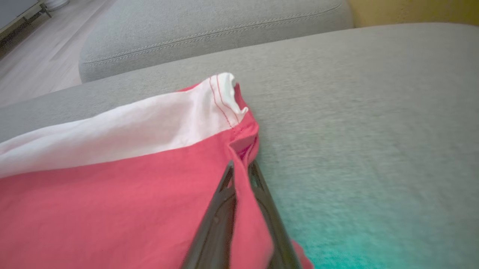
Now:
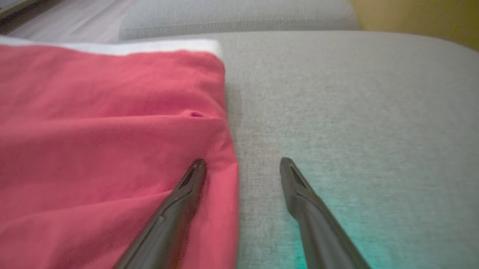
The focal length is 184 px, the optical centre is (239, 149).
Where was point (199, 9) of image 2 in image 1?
[160, 26]
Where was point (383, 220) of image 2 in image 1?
out of view
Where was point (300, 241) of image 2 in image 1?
out of view
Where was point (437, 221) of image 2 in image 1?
out of view
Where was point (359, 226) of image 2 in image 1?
out of view
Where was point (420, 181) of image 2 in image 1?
out of view
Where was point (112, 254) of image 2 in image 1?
out of view
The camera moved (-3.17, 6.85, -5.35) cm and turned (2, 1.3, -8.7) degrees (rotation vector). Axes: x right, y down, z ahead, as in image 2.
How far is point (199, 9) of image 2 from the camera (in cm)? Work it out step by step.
Match in image 1: (160, 26)
Lens distortion: small
Without the rotation = (160, 26) rotated by (-2, -1.3, 8.7) degrees = (176, 23)
Parallax in x = 176 - 199 = -23 px
Pixels from centre = 176 - 239 = -63 px
Depth = (focal length × move right - pixels from centre × move ahead) / parallax = (184 × (-3.17) - (-63) × (-5.35)) / (-23) = (-583.28 - 337.05) / (-23) = -920.33 / (-23) = 40.0 cm
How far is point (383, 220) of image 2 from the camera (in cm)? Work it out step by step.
Match in image 1: out of view, so can't triangulate
Depth by eye ≈ 9.2 cm
